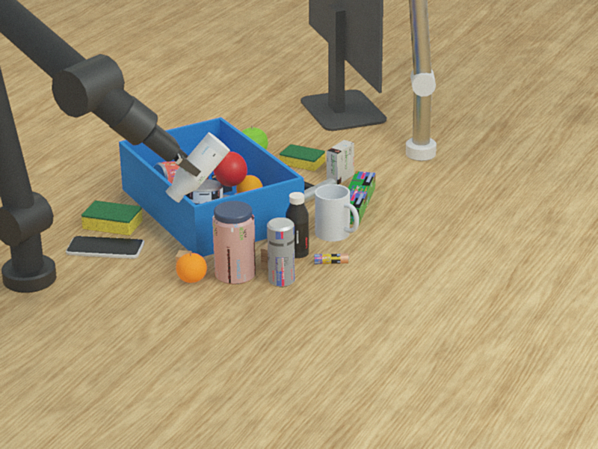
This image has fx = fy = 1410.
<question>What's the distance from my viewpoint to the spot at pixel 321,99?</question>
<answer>3.65 meters</answer>
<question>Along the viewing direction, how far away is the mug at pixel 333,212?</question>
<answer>2.96 meters</answer>
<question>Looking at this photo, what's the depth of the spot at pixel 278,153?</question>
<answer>3.38 meters</answer>
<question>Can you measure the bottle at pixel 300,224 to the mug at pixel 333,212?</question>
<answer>0.10 meters</answer>
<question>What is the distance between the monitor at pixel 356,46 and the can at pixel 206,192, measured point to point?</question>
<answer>0.64 meters</answer>
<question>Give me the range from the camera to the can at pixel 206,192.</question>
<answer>3.02 meters</answer>
